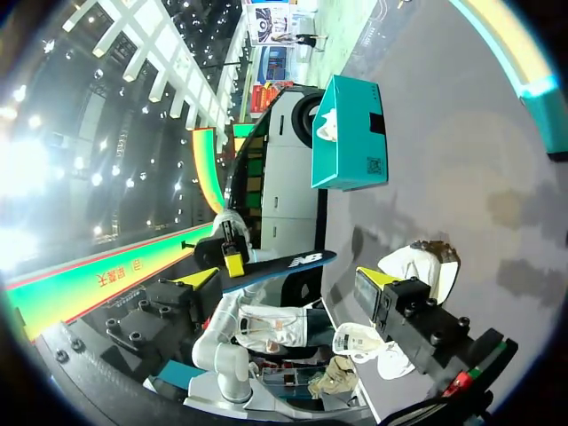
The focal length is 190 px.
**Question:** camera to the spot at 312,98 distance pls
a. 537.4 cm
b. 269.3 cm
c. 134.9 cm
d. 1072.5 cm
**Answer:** b.

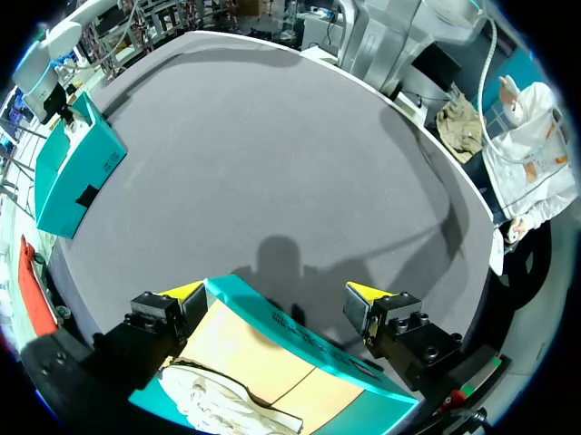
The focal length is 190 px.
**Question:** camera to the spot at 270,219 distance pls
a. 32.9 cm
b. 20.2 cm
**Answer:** a.

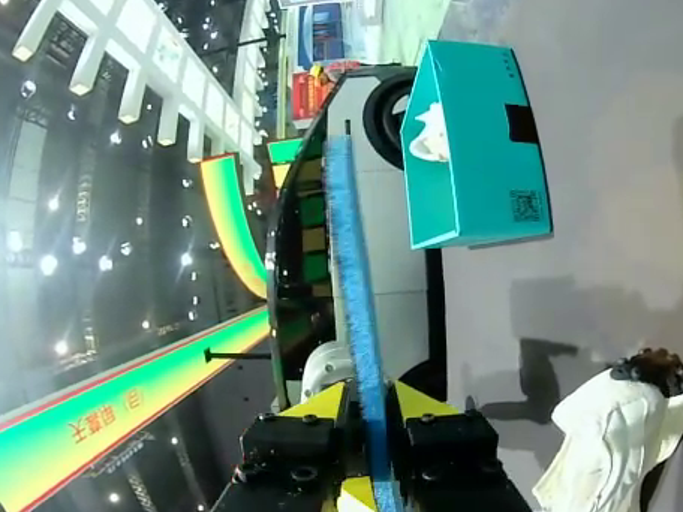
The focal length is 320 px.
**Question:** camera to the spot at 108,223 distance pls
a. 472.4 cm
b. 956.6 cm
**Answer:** a.

